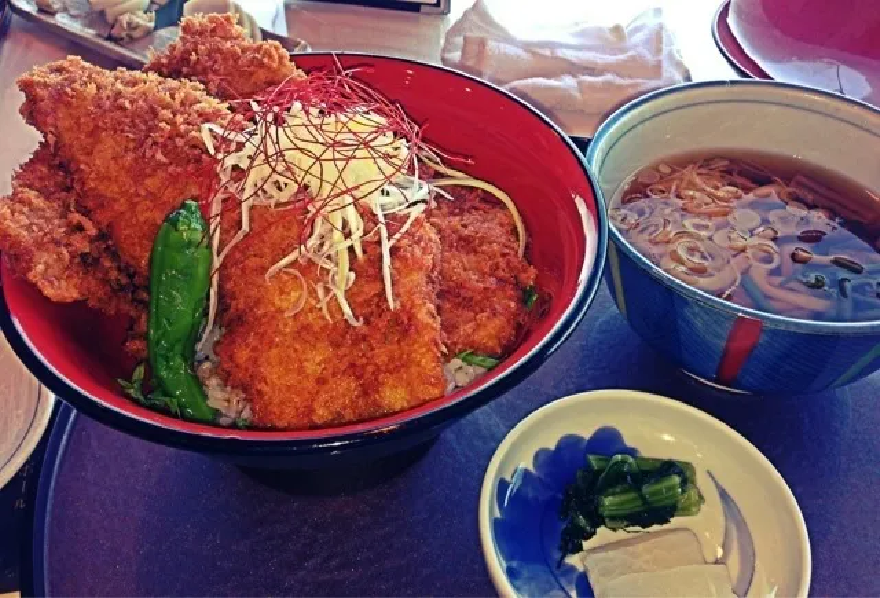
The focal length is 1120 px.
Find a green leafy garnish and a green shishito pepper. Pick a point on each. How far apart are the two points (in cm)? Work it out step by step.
Green leafy garnish: at (626, 496), depth ≈ 31.3 cm
Green shishito pepper: at (180, 307), depth ≈ 29.5 cm
Gap across the image ≈ 13.1 cm
Depth gap = 31.3 - 29.5 = 1.8 cm
Distance = sqrt(gap across the image^2 + depth gap^2) = sqrt(13.1^2 + 1.8^2) = 13.2 cm
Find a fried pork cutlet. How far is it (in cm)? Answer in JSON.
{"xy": [319, 345], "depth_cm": 29.6}
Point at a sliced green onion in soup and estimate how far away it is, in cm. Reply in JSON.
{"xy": [699, 256], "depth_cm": 36.3}
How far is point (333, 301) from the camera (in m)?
0.298
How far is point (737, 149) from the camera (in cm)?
39.3
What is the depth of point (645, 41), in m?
0.490
